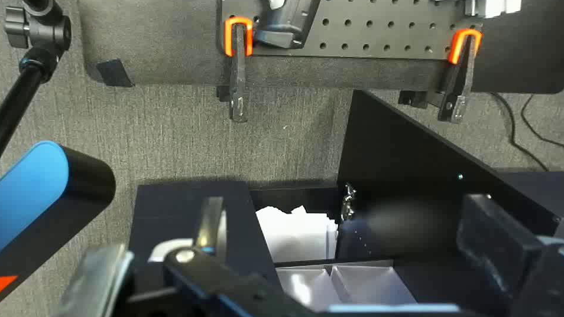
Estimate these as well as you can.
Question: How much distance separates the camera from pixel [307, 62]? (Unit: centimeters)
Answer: Its depth is about 51.2 cm.

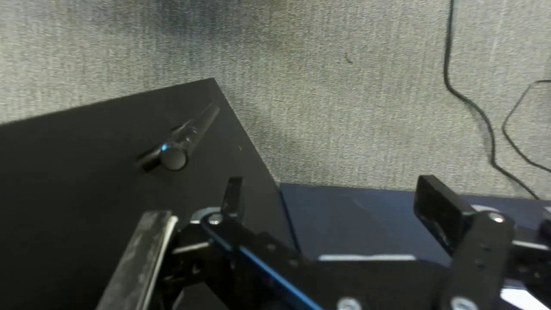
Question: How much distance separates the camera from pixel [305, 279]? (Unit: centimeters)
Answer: Its depth is about 7.7 cm.

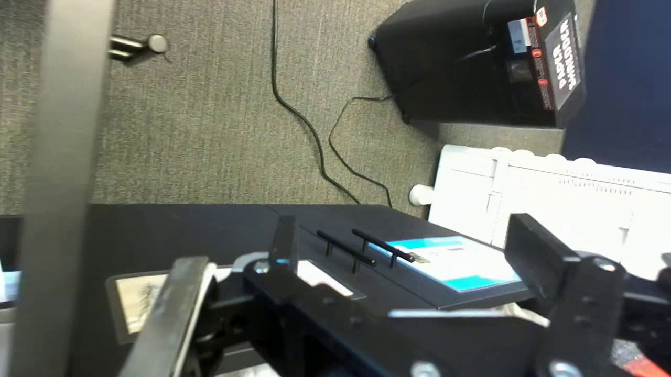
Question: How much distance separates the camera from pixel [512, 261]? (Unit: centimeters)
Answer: Its depth is about 15.7 cm.

